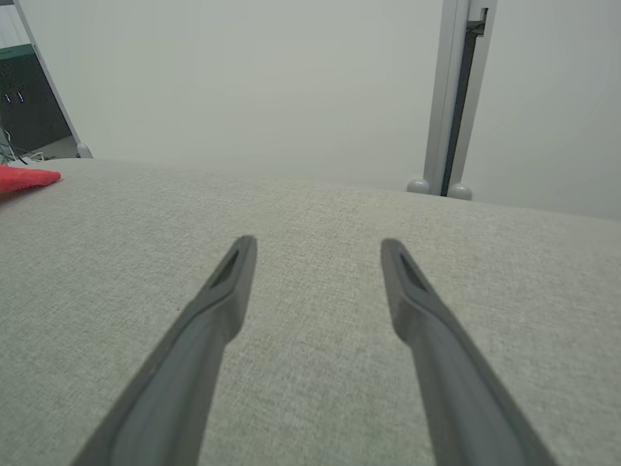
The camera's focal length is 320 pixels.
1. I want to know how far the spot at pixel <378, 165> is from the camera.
58.3 centimeters.
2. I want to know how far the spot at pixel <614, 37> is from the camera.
34.9 centimeters.
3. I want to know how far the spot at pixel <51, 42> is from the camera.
77.3 centimeters.
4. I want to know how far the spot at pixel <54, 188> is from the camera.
36.6 centimeters.
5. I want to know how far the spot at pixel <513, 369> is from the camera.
13.3 centimeters.
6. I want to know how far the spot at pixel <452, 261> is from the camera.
19.8 centimeters.
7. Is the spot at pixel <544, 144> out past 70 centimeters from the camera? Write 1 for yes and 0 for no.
0
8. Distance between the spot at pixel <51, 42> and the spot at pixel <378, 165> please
86.7 centimeters.
